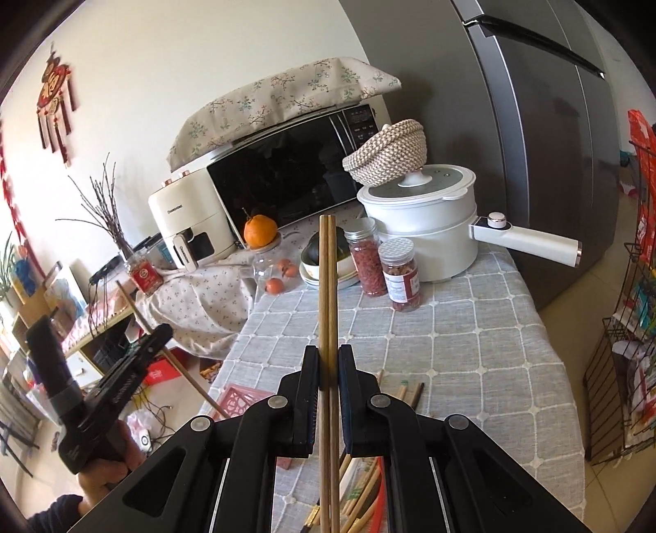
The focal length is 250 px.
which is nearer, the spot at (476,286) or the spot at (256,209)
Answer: Going with the spot at (476,286).
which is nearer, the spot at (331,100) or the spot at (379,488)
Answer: Going with the spot at (379,488).
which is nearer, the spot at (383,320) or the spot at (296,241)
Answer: Going with the spot at (383,320).
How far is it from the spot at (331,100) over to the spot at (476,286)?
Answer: Somewhere around 516 millimeters.
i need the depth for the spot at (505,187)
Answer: The spot at (505,187) sits about 431 millimeters away.
